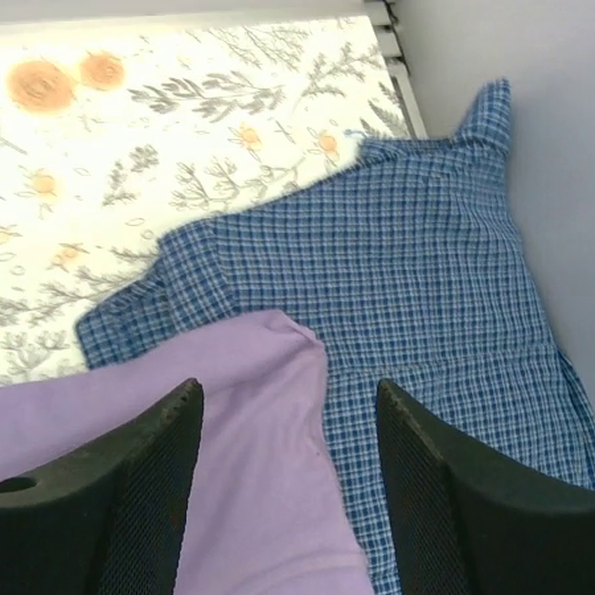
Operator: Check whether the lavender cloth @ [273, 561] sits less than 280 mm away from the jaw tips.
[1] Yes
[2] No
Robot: 1
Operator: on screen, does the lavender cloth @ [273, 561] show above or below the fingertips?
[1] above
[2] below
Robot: 2
